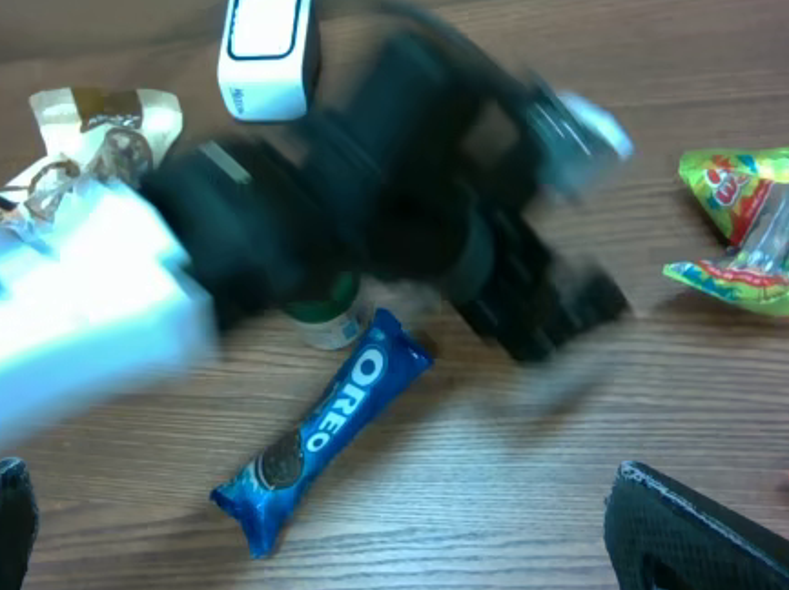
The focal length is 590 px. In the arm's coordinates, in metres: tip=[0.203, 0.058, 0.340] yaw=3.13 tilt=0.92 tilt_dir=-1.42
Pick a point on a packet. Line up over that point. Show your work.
Packet: at (259, 496)
Where the gripper would land: (425, 559)
Error right in the image: about -0.109 m
Error up in the image: about 0.039 m
Image right, in the arm's axes = (cos(yaw), sin(yaw)) = (cos(3.13), sin(3.13)) = (-1.000, 0.012)
Image up, in the arm's axes = (-sin(yaw), cos(yaw)) = (-0.012, -1.000)
Move = error right * image right + error up * image up = -0.109 * (-1.000, 0.012) + 0.039 * (-0.012, -1.000) = (0.109, -0.040) m
New position = tip + move = (0.203, 0.058) + (0.109, -0.040) = (0.312, 0.018) m
Distance to move = sqrt(0.109^2 + (-0.040)^2) = 0.116 m
Lined up before the move (within 0.02 m)? 0.116 >= 0.02, so no
